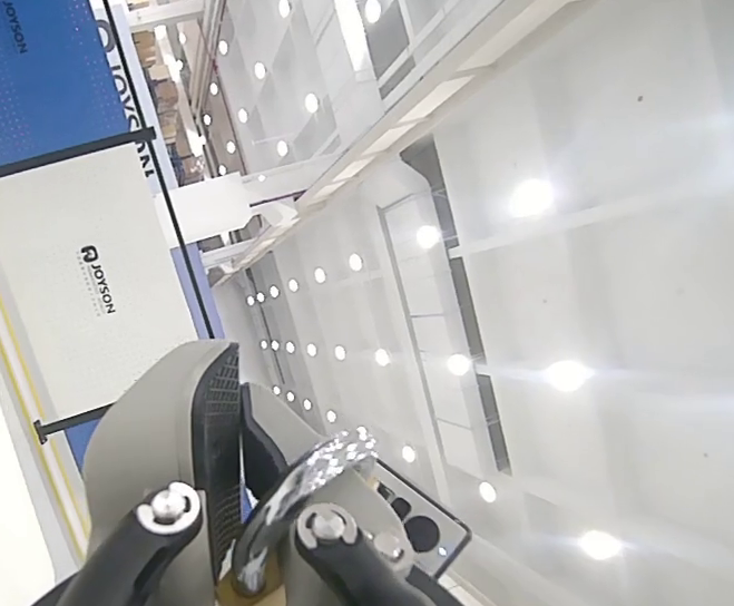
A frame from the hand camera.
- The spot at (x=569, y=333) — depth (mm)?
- 4773 millimeters
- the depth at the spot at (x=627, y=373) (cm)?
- 437.7 centimeters
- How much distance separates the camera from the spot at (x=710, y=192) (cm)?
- 351.8 centimeters
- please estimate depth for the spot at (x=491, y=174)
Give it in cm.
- 516.2 centimeters
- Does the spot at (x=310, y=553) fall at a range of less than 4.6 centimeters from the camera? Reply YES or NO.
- NO
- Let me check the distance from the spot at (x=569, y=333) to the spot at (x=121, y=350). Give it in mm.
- 3745 millimeters
